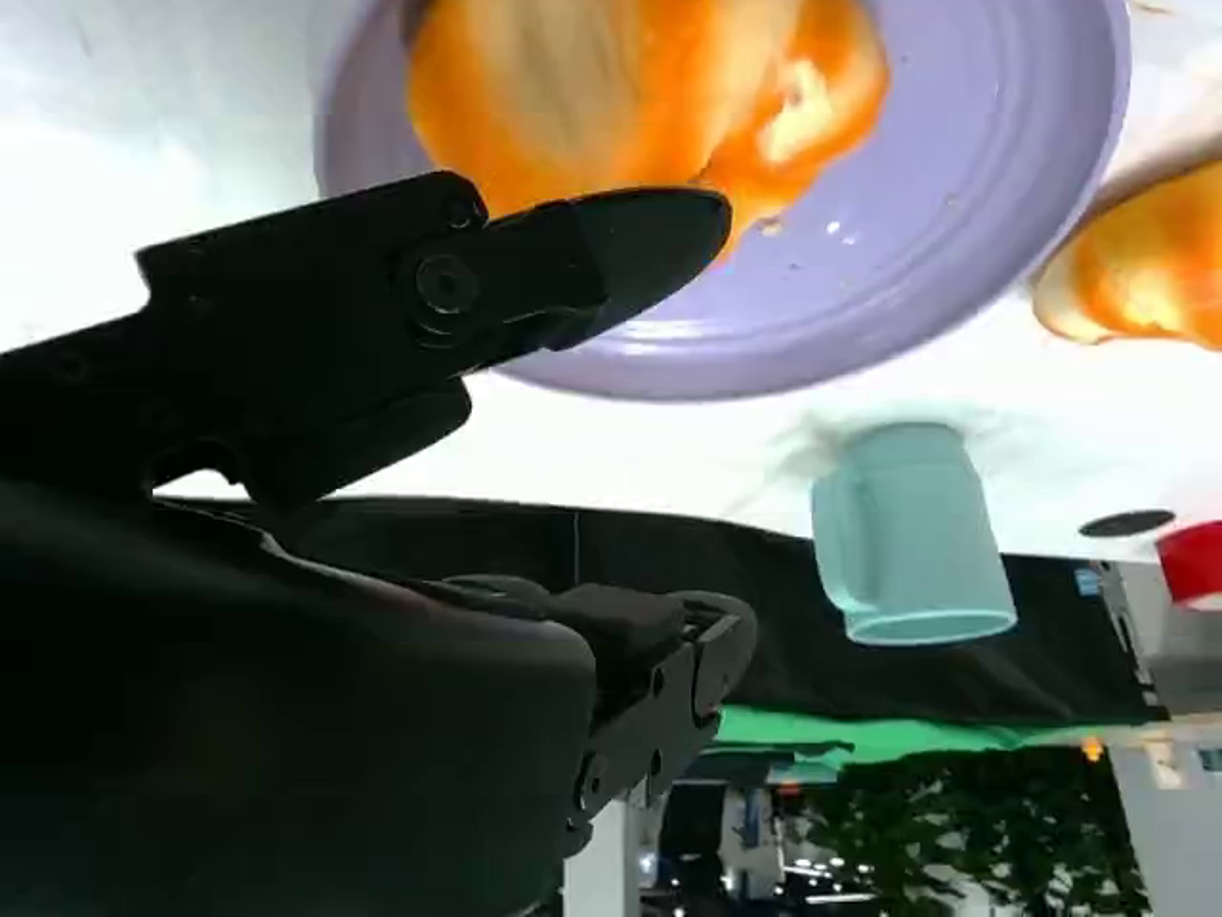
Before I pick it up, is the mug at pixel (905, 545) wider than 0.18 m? No
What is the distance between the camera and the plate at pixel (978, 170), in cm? Approx. 20.6 cm
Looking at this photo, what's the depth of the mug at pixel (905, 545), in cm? Approx. 34.4 cm
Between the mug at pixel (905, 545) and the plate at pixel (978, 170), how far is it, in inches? Approx. 7.3 in
